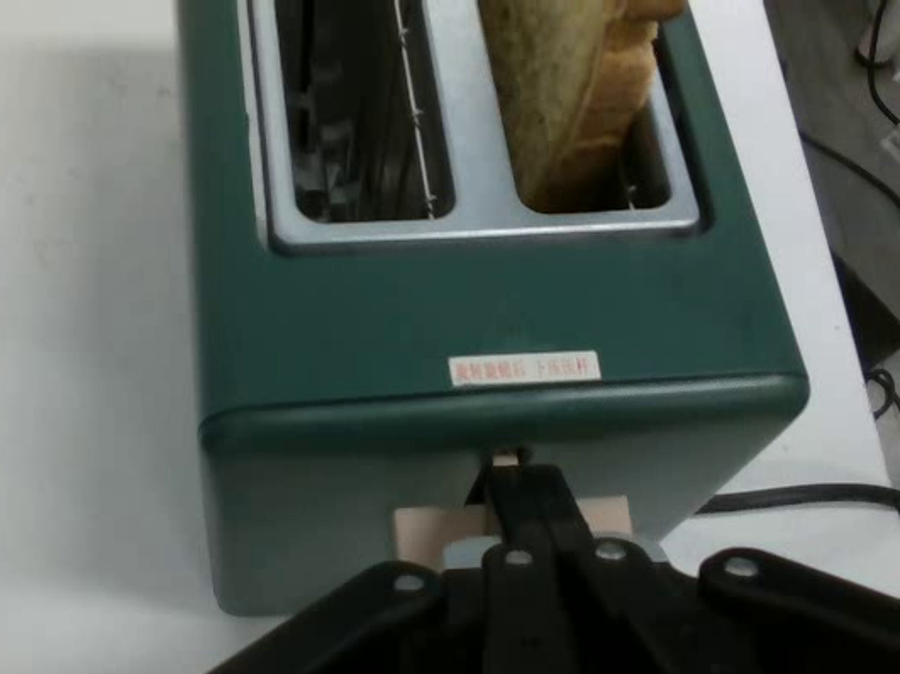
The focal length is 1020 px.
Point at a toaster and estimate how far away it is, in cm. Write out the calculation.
Position in the image: (404, 325)
Edges: (196, 308), (775, 279)
Size in pixels = sqrt((775 - 196)^2 + (308 - 279)^2) = 580 px
Physical size ≈ 12.0 cm
Depth = focal length * physical size / size in pixels = 1020 * 12.0 / 580 = 21.1 cm
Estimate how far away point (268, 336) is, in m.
0.199
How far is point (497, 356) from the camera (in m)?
0.201
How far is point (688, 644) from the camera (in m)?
0.118
